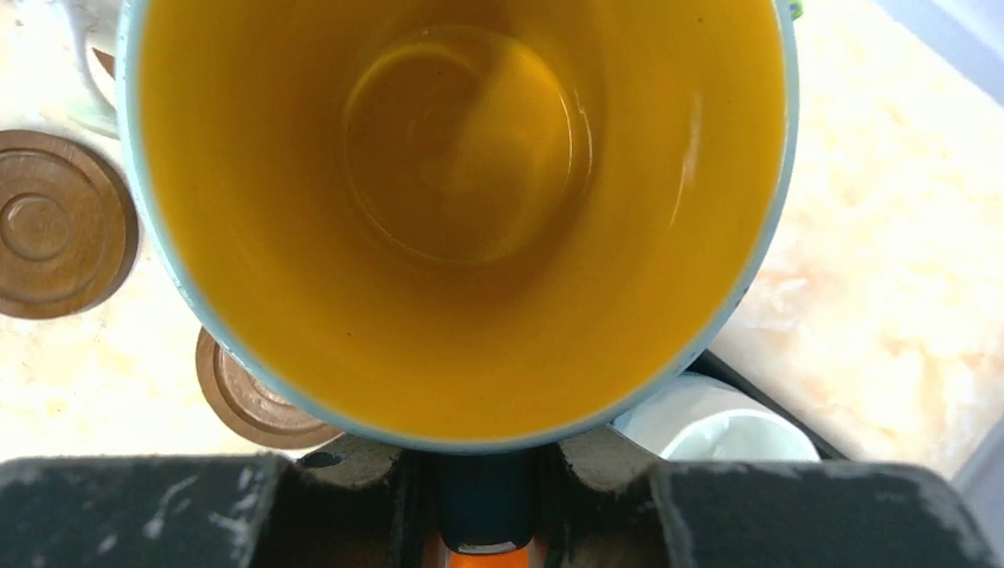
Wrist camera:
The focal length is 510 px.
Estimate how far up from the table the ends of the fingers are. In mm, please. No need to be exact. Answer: 172 mm
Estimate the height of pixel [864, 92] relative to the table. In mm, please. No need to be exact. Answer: 0 mm
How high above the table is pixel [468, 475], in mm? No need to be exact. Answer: 228 mm
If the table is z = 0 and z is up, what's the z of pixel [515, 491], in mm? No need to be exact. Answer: 226 mm
